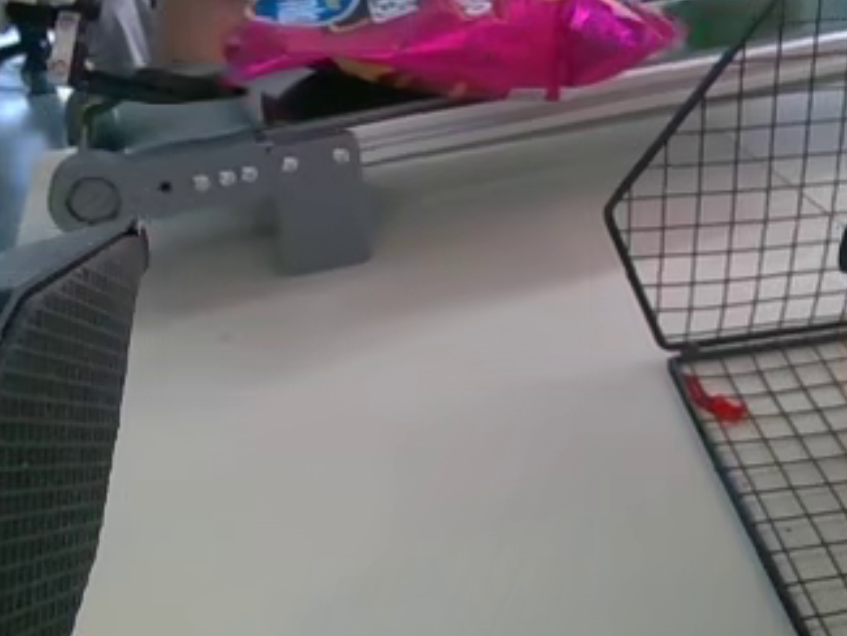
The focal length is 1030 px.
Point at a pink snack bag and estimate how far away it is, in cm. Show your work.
Location: (483, 32)
Edge pixels: (247, 19), (669, 44)
Apparent span = sqrt((669 - 247)^2 + (44 - 19)^2) = 423 px
Real span ≈ 20.2 cm
Distance = focal length * real span / apparent span = 1030 * 20.2 / 423 = 49.2 cm
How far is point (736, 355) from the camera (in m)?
0.411
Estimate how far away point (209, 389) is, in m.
0.425
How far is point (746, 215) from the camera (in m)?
0.507
